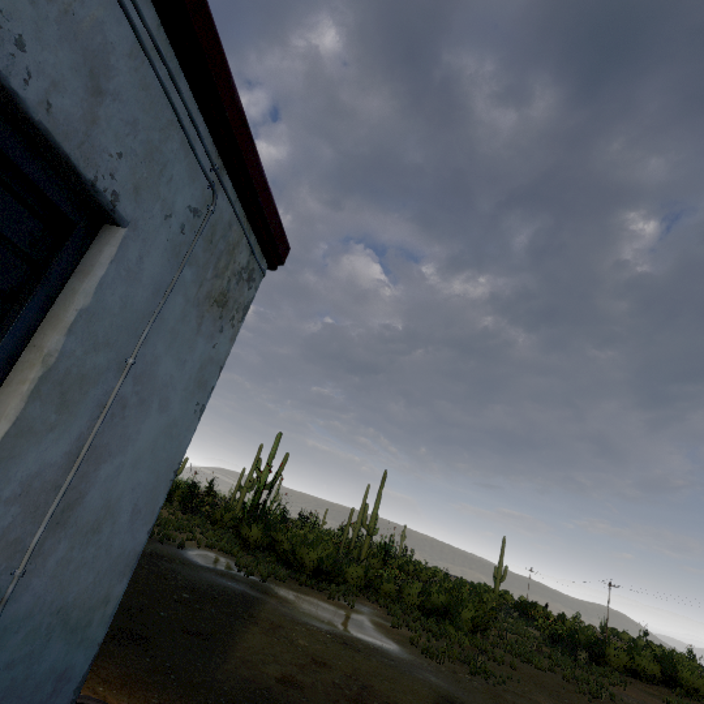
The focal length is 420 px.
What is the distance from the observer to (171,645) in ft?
21.5

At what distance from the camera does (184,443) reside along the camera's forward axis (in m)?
2.76

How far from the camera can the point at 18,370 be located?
156cm

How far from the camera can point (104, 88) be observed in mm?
1557

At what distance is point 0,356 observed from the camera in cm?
151

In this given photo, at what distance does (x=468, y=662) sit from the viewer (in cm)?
1430

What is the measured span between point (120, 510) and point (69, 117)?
194 centimetres

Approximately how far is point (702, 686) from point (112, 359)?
32.9 metres

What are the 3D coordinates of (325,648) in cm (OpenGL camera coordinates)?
(-67, -700, -984)

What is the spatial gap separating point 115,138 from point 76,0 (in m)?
0.44

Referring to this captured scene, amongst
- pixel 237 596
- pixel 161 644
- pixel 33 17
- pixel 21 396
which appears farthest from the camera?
pixel 237 596

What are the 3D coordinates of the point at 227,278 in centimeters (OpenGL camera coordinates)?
(-86, 50, -280)

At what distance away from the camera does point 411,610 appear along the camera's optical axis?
884 inches

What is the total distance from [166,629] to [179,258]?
7820mm

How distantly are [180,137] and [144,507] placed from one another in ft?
6.94

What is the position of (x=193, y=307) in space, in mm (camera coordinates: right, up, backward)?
(-974, 276, -2486)

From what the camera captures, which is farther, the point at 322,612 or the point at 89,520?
the point at 322,612

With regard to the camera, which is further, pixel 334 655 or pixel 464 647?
pixel 464 647

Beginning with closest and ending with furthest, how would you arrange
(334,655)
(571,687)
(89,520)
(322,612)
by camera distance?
(89,520), (334,655), (322,612), (571,687)

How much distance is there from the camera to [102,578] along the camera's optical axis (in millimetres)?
2245

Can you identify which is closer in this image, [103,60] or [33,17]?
[33,17]

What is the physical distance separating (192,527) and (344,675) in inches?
750

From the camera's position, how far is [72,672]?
2.19 metres
